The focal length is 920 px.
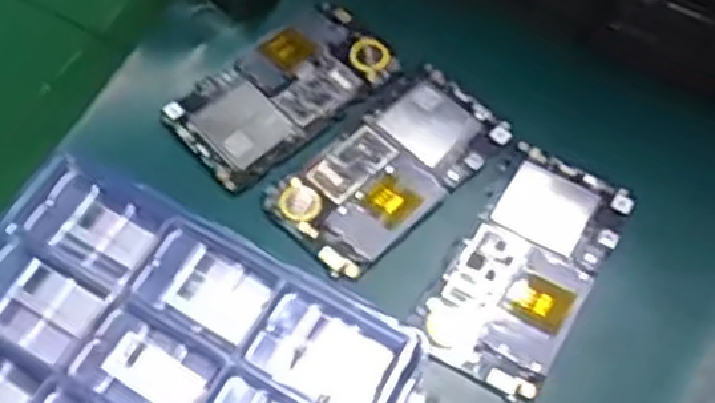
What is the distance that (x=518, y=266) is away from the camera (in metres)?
0.46

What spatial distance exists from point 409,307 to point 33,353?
0.581 ft

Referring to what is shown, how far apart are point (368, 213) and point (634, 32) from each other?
0.17 metres

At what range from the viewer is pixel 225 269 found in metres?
0.44

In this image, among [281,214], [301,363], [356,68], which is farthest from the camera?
[356,68]

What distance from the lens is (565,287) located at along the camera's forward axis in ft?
1.48

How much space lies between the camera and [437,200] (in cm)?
47.7

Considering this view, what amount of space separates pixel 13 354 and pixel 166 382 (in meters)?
0.07

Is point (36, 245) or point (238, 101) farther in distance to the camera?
point (238, 101)

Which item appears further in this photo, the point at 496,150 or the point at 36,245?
the point at 496,150

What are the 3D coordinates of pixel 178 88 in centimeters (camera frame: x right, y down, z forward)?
(-9.8, -6.2, 50.2)

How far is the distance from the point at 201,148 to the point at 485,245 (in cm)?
15.5

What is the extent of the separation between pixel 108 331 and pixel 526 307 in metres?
0.20

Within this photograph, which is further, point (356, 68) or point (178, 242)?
point (356, 68)

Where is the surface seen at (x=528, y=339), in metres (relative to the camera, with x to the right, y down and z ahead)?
(0.078, 0.064, 0.440)

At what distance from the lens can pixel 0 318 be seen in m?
0.42

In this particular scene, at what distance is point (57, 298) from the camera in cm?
42.3

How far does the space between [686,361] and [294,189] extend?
203 millimetres

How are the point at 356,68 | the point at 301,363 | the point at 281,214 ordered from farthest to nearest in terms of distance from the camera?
the point at 356,68
the point at 281,214
the point at 301,363

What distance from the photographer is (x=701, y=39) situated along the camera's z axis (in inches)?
18.73

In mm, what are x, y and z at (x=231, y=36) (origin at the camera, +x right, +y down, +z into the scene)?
(-71, -93, 517)

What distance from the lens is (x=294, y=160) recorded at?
48.5 cm

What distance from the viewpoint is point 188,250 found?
1.443 ft
